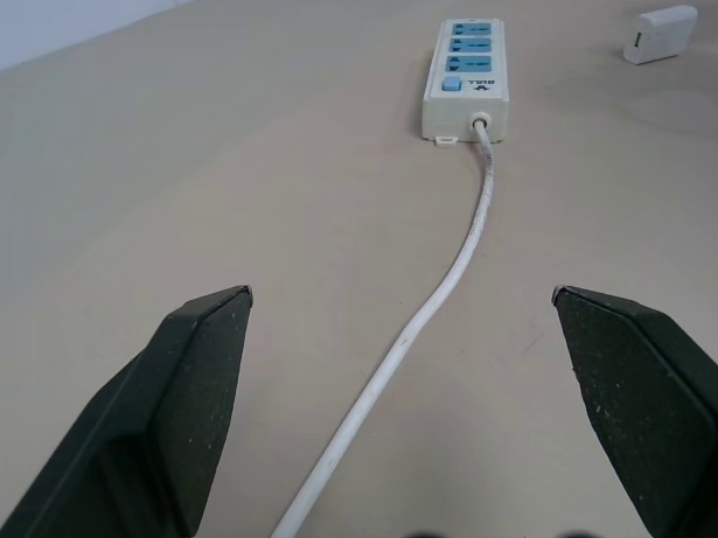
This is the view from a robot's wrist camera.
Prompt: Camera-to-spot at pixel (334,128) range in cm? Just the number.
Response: 33.2

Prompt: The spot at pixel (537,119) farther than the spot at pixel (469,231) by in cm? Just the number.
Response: 7.8

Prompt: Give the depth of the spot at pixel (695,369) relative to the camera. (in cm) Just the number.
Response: 6.5

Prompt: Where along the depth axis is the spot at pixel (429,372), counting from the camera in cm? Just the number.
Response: 18.0

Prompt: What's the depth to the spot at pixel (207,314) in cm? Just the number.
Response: 7.8

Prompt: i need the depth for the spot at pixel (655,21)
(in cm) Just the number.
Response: 35.3

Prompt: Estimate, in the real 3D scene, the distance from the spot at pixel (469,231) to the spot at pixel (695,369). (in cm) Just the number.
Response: 17.5

